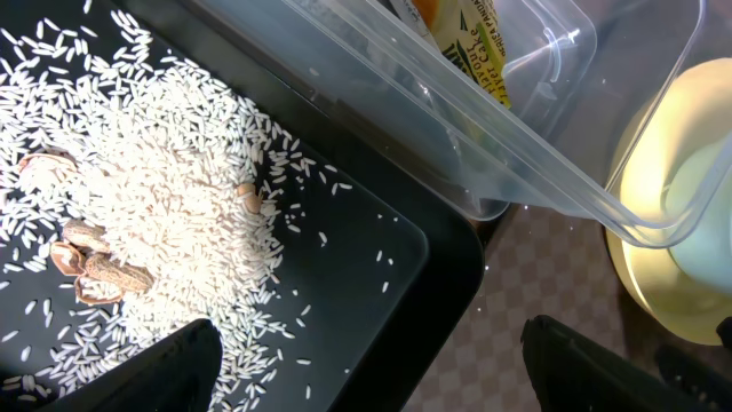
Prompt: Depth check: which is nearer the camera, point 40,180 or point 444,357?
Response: point 40,180

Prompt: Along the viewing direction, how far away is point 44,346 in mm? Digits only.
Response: 163

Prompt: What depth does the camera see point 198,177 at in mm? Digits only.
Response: 175

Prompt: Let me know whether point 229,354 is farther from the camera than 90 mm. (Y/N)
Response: Y

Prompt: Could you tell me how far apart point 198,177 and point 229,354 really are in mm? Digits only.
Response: 88

